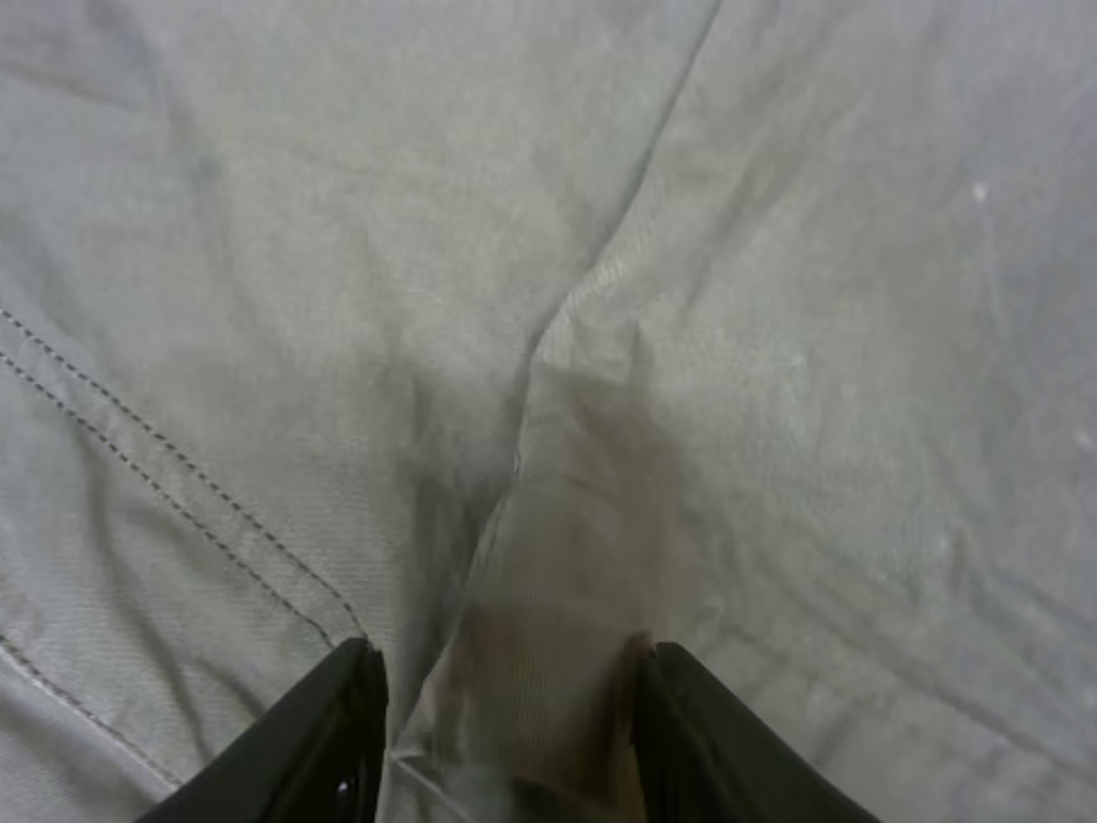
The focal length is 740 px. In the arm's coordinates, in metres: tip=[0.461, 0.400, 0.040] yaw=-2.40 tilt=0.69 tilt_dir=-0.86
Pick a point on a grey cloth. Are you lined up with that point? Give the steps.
Grey cloth: pixel (501, 332)
Going straight down, the gripper lands at: (502, 660)
Offset right in the picture ≈ -0.001 m
Offset up in the picture ≈ 0.063 m
Picture right, in the arm's axes = (cos(yaw), sin(yaw)) = (cos(-2.40), sin(-2.40)) = (-0.737, -0.675)
Picture up, in the arm's axes = (-sin(yaw), cos(yaw)) = (0.675, -0.737)
Move = offset right × picture right + offset up × picture up = -0.001 × (-0.737, -0.675) + 0.063 × (0.675, -0.737) = (0.043, -0.046) m
New position = tip + move = (0.461, 0.400) + (0.043, -0.046) = (0.504, 0.354) m
Length of the move = √(0.043² + (-0.046)²) = 0.063 m
Lined up (within 0.02 m)? 0.063 ≥ 0.02, so no
